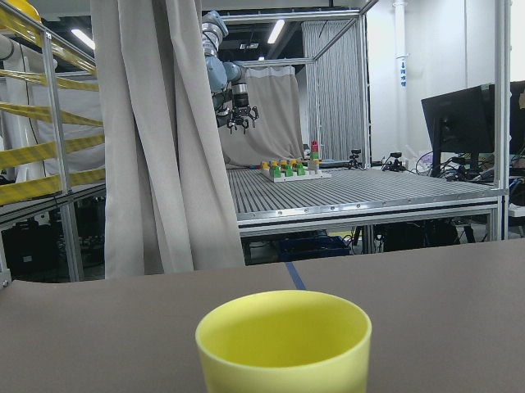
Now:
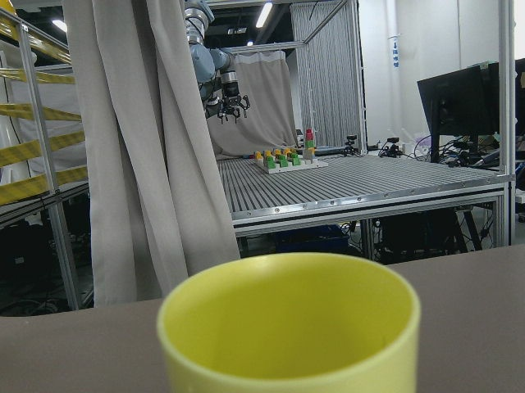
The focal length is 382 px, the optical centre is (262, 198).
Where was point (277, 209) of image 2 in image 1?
[280, 212]
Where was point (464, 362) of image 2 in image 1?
[428, 321]
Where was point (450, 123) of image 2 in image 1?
[452, 140]
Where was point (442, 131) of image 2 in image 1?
[444, 148]
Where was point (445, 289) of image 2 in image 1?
[422, 272]
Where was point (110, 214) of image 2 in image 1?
[124, 209]
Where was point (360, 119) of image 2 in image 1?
[365, 135]
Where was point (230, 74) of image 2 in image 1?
[241, 86]
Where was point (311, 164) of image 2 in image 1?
[315, 174]
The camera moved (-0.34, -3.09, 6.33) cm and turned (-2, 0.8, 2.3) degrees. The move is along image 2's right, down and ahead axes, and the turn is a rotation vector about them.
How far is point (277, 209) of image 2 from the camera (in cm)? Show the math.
In image 1: (280, 212)
Lens distortion: small
With the camera's turn undone = (280, 212) rotated by (2, -0.8, -2.3) degrees = (275, 198)
Disparity in y = 198 - 209 = -11 px
Pixels from centre = 198 - 198 = 0 px
Depth = (focal length * move down - pixels from centre * move ahead) / disparity = (382 * (-3.09) - 0 * 6.33) / (-11) = (-1180.38 - 0) / (-11) = -1180.38 / (-11) = 107.3 cm
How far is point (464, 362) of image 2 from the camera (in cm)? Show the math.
In image 1: (428, 321)
Lens distortion: small
With the camera's turn undone = (428, 321) rotated by (2, -0.8, -2.3) degrees = (424, 299)
Disparity in y = 299 - 362 = -63 px
Pixels from centre = 299 - 198 = 101 px
Depth = (focal length * move down - pixels from centre * move ahead) / disparity = (382 * (-3.09) - 101 * 6.33) / (-63) = (-1180.38 - 639.33) / (-63) = -1819.71 / (-63) = 28.9 cm
